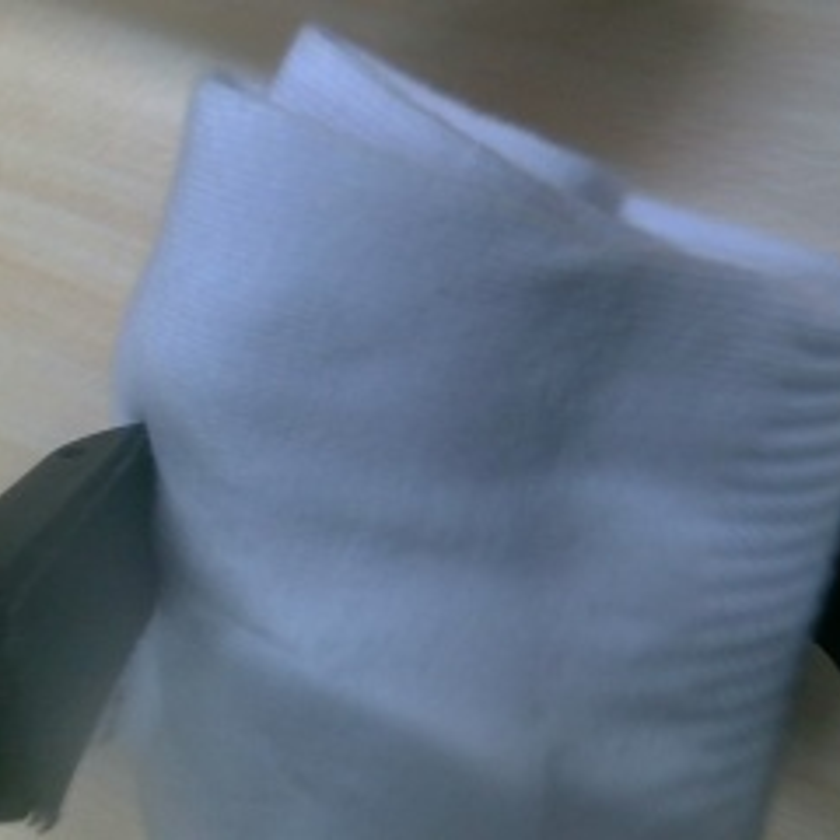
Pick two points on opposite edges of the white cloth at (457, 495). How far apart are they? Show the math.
True span ≈ 8.9 cm
Edge pixels: (119, 401), (820, 596)
Apparent span = √((820 − 119)² + (596 − 401)²) = 728 px
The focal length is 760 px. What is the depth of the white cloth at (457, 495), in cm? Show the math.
Distance from the camera = focal length × true span ÷ apparent span = 760 × 8.9 ÷ 728 = 9.3 cm
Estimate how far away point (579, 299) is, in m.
0.087
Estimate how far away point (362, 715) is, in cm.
9.1
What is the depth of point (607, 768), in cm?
8.8
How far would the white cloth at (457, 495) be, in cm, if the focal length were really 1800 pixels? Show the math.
Distance from the camera = focal length × true span ÷ apparent span = 1800 × 8.9 ÷ 728 = 22.0 cm
